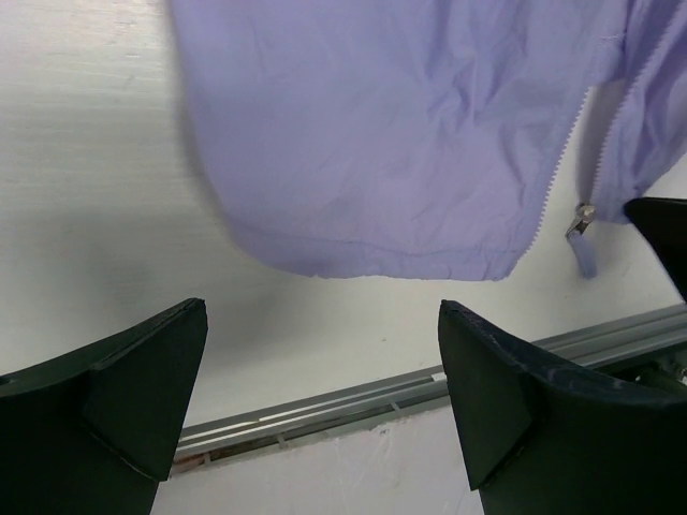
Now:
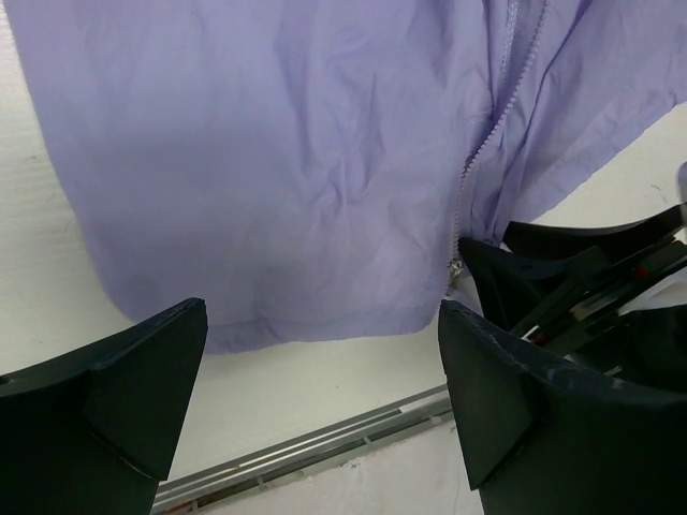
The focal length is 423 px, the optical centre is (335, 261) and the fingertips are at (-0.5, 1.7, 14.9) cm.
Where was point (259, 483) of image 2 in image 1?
[279, 440]
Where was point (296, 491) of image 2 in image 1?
[320, 453]
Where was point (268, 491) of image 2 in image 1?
[291, 450]
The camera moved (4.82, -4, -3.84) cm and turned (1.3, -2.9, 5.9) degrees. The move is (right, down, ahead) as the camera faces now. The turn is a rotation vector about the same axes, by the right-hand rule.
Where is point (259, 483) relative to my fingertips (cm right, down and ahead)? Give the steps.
In image 1: (279, 440)
Lens distortion: small
Without the rotation = (279, 440) rotated by (-1.3, 2.9, -5.9) degrees = (319, 454)
Shift in x = 319 - 259 = 60 px
Pixels from centre = 319 - 335 = -16 px
Depth = (focal length · move right - pixels from centre · move ahead) / shift = (423 · 4.82 - (-16) · (-3.84)) / 60 = (2038.86 - 61.44) / 60 = 1977.42 / 60 = 33.0 cm
Right of the camera ≈ -6.0 cm
Down from the camera ≈ 17.5 cm
Offset = (right, down, depth) - fingertips = (-6.0, 17.5, 33.0) - (-0.5, 1.7, 14.9) = (-5.5, 15.8, 18.1) cm
Would closing now pinch that exact spot? no
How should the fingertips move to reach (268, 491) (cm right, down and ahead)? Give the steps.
In image 1: (291, 450)
Lens distortion: small
Without the rotation = (291, 450) rotated by (-1.3, 2.9, -5.9) degrees = (332, 464)
Shift in x = 332 - 268 = 64 px
Pixels from centre = 332 - 335 = -3 px
Depth = (focal length · move right - pixels from centre · move ahead) / shift = (423 · 4.82 - (-3) · (-3.84)) / 64 = (2038.86 - 11.52) / 64 = 2027.34 / 64 = 31.7 cm
Right of the camera ≈ -5.0 cm
Down from the camera ≈ 17.5 cm
Offset = (right, down, depth) - fingertips = (-5.0, 17.5, 31.7) - (-0.5, 1.7, 14.9) = (-4.5, 15.8, 16.8) cm
Would closing now pinch that exact spot? no
